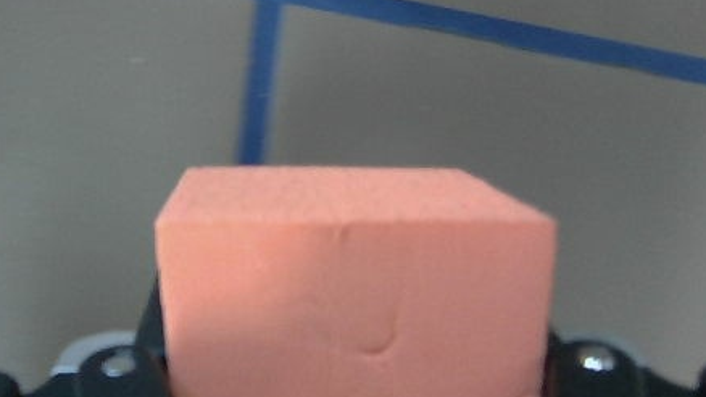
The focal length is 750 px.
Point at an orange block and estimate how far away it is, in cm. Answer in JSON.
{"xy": [355, 310], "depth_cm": 10.4}
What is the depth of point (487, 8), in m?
0.26
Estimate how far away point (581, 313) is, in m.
0.27
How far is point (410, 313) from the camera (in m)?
0.10
